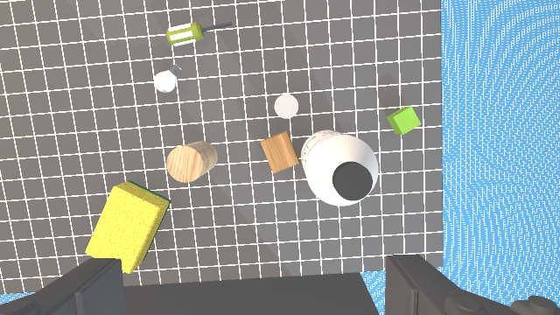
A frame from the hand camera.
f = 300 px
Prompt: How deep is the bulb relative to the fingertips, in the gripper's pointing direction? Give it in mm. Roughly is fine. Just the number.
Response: 293

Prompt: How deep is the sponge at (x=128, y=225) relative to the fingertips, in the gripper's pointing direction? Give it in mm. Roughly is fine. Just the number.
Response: 279

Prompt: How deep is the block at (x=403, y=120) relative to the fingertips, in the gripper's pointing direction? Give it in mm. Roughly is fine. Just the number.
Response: 288

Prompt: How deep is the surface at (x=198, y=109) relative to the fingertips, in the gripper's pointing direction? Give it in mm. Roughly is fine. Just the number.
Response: 316

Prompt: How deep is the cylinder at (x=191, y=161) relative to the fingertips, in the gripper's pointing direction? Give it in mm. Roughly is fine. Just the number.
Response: 246

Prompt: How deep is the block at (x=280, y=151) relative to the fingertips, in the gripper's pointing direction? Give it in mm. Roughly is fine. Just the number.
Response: 284

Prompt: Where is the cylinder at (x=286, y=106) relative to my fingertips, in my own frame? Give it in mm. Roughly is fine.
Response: right by 12; up by 66; forward by 280

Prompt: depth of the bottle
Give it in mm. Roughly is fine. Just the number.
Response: 239

